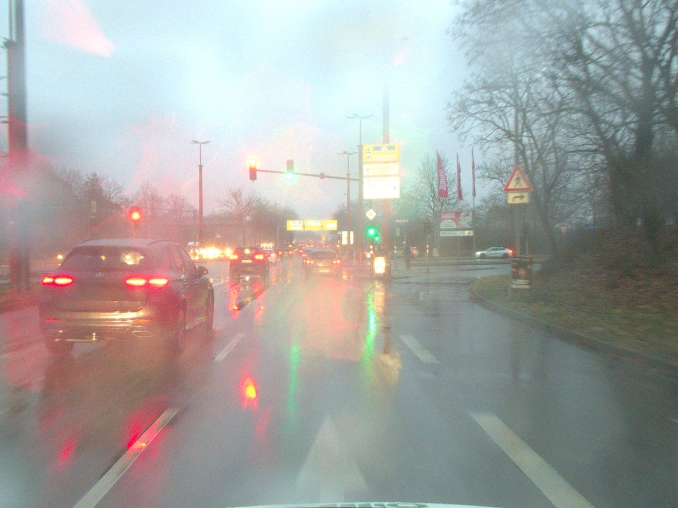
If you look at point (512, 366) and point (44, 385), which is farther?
point (512, 366)

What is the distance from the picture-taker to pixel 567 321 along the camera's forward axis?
1357 cm

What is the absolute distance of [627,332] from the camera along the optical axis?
460 inches

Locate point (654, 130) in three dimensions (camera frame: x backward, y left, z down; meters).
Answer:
(-18.24, -8.41, -3.14)

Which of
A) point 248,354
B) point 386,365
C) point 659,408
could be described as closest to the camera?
point 659,408

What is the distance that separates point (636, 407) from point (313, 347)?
104ft

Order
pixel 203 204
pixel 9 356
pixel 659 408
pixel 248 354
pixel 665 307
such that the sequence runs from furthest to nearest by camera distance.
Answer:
pixel 203 204, pixel 665 307, pixel 248 354, pixel 9 356, pixel 659 408

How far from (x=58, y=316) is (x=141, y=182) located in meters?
1.88

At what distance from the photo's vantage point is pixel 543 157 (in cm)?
2380

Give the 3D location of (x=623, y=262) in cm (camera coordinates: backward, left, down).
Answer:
(-1811, -752, 22)

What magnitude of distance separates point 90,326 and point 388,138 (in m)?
30.6

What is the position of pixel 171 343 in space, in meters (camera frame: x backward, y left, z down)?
(-8.64, 2.12, 1.08)

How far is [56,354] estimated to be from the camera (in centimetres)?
846

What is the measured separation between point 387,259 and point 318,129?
314 inches

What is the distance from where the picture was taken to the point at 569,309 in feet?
52.4

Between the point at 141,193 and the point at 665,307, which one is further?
the point at 665,307

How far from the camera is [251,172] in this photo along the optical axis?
124 feet

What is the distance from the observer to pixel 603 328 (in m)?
12.2

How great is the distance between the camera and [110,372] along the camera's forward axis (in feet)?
26.8

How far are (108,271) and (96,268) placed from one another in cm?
15

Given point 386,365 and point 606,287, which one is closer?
point 606,287

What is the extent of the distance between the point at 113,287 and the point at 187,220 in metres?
63.8

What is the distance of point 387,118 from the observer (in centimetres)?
3761
